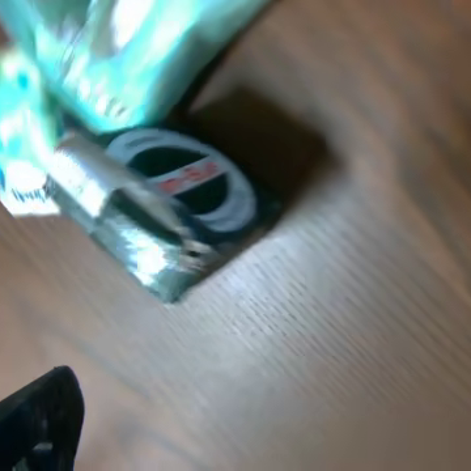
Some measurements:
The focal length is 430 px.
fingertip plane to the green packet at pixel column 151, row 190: 5.5 centimetres
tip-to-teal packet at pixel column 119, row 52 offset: left 5.5 centimetres / up 6.7 centimetres / forward 8.4 centimetres
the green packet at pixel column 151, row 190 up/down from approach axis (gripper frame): up 2.8 centimetres
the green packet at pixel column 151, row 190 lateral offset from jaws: left 4.1 centimetres
